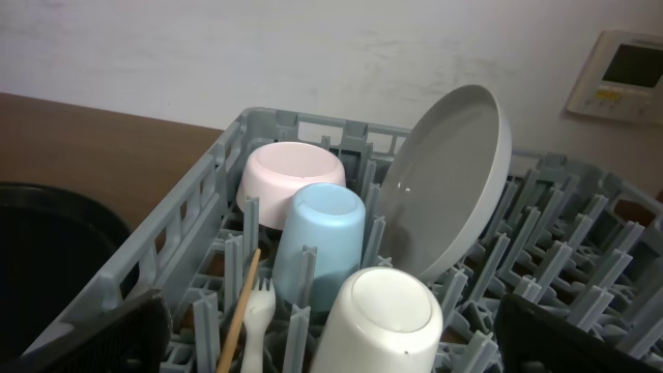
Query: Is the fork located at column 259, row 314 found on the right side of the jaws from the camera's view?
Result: no
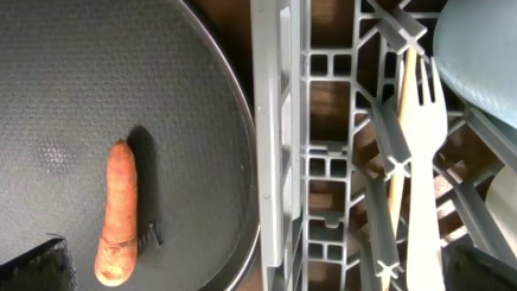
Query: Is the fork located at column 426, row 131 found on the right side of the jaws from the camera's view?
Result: yes
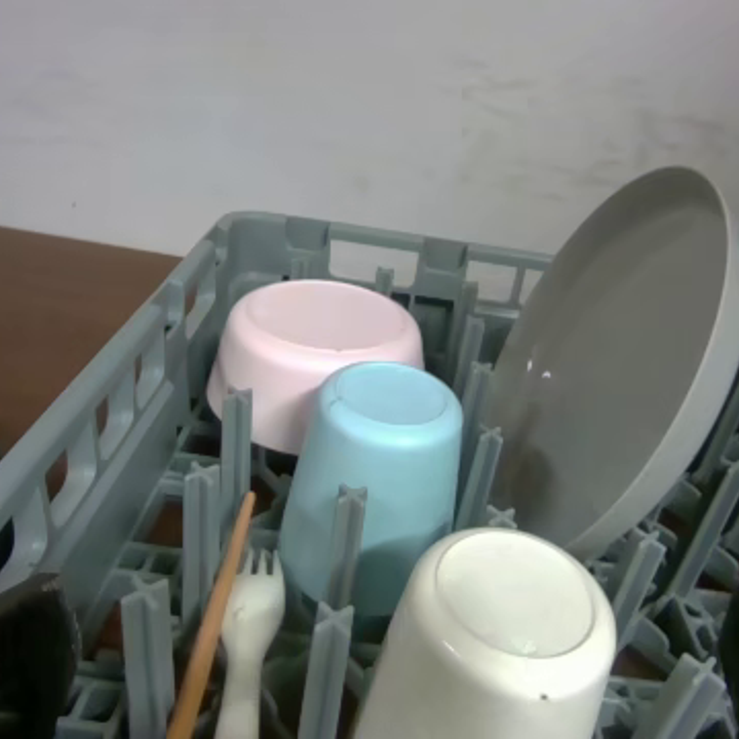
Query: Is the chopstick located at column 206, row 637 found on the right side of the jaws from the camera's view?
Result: no
